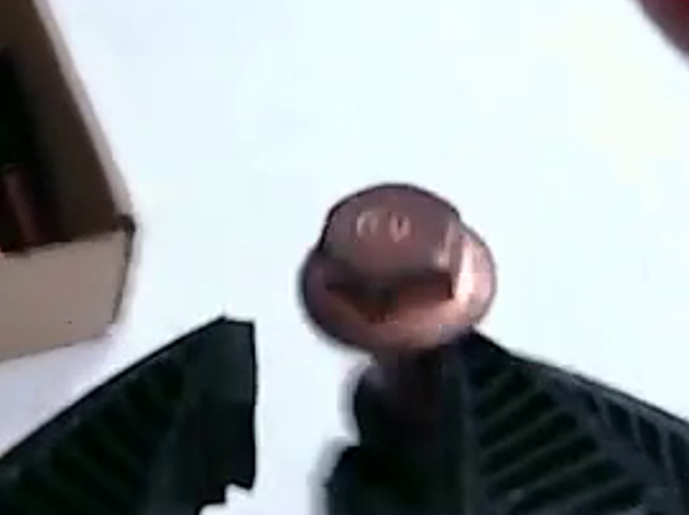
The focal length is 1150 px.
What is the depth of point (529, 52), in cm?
44.6
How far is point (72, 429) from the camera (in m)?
0.111
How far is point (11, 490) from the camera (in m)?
0.101
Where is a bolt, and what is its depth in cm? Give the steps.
Location: (396, 263)
Edge pixels: (320, 235), (483, 320)
Apparent span = √((483 − 320)² + (320 − 235)²) = 184 px
Actual span ≈ 2.1 cm
Depth = focal length × actual span ÷ apparent span = 1150 × 2.1 ÷ 184 = 13.1 cm
